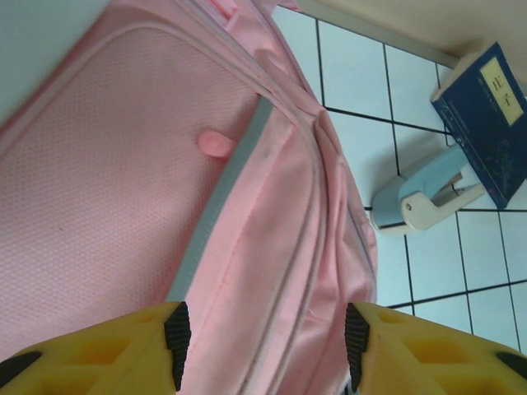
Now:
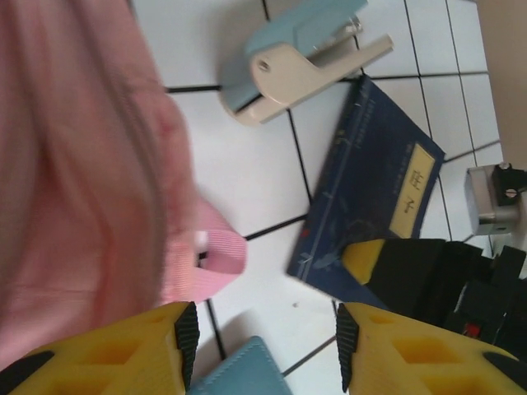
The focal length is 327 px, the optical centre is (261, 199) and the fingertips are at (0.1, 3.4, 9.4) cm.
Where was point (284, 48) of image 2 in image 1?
[419, 195]
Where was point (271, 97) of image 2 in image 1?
[411, 226]
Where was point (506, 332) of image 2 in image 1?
out of view
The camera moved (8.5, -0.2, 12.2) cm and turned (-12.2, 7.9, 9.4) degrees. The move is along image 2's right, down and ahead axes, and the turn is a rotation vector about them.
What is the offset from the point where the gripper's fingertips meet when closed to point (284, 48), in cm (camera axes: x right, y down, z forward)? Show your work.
Same point in image 1: (419, 195)
Lens distortion: small
With the camera's turn undone = (419, 195) rotated by (12.2, -7.9, -9.4) degrees = (362, 105)
Disparity in x = 362 - 284 = 78 px
Pixels from centre = 362 - 261 = 101 px
Depth = (focal length * move right - pixels from centre * move ahead) / disparity = (327 * 8.5 - 101 * 12.2) / 78 = (2779.5 - 1232.2) / 78 = 1547.3 / 78 = 19.8 cm
Right of the camera = (x - centre x) * depth / focal length = (284 - 261) * 19.8 / 327 = 1.4 cm
Down from the camera = (y - centre y) * depth / focal length = (48 - 199) * 19.8 / 327 = -9.1 cm
From the fingertips = (right, down, depth) - fingertips = (1.4, -9.1, 19.8) - (0.1, 3.4, 9.4) = (1.3, -12.5, 10.4) cm
Between the fingers? no
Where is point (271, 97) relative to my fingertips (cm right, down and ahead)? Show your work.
Same point in image 1: (411, 226)
Lens distortion: small
With the camera's turn undone = (411, 226) rotated by (12.2, -7.9, -9.4) degrees = (358, 136)
Disparity in x = 358 - 271 = 87 px
Pixels from centre = 358 - 261 = 97 px
Depth = (focal length * move right - pixels from centre * move ahead) / disparity = (327 * 8.5 - 97 * 12.2) / 87 = (2779.5 - 1183.4) / 87 = 1596.1 / 87 = 18.3 cm
Right of the camera = (x - centre x) * depth / focal length = (271 - 261) * 18.3 / 327 = 0.6 cm
Down from the camera = (y - centre y) * depth / focal length = (97 - 199) * 18.3 / 327 = -5.7 cm
From the fingertips = (right, down, depth) - fingertips = (0.6, -5.7, 18.3) - (0.1, 3.4, 9.4) = (0.5, -9.1, 8.9) cm
Between the fingers? no
